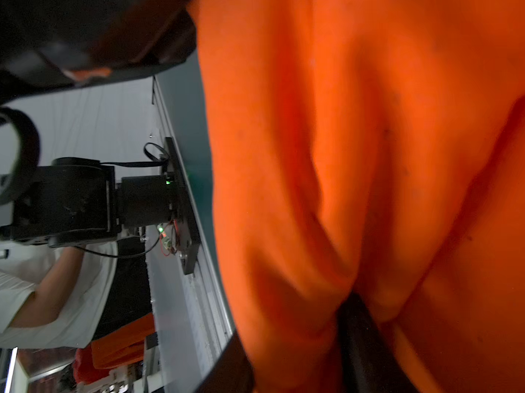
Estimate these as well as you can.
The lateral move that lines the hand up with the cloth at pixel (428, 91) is 0.027 m right.
